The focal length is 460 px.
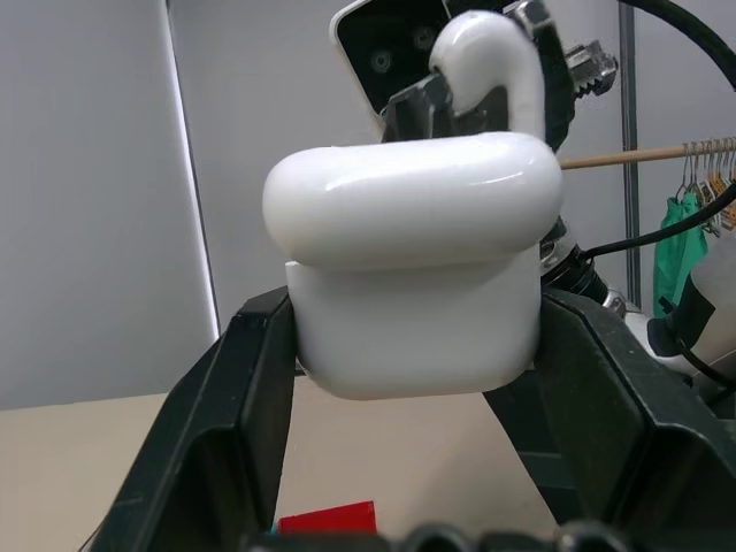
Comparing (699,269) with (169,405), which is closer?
(169,405)

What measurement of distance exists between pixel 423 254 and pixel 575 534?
0.146ft

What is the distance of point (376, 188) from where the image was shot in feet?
0.235

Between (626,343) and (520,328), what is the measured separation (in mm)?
20

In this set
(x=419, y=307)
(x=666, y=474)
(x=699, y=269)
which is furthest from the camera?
(x=699, y=269)

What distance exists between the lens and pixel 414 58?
0.178 m

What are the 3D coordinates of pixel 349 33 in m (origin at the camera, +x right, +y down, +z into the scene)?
(-0.008, -0.096, 0.176)

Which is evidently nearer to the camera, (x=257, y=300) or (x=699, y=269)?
(x=257, y=300)

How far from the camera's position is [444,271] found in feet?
0.277

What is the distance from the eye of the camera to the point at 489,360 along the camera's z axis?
87 millimetres

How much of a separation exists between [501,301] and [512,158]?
1.07 inches

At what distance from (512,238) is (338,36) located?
140 millimetres

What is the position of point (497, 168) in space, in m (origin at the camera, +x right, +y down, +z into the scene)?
(0.020, -0.017, 0.072)

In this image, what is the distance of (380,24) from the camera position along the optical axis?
6.85 inches

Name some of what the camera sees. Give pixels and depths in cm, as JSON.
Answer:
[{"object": "white case", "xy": [414, 276], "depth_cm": 8.5}]

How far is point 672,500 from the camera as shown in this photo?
61 millimetres

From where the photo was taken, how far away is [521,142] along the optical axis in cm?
7.5

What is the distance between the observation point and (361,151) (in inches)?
2.97
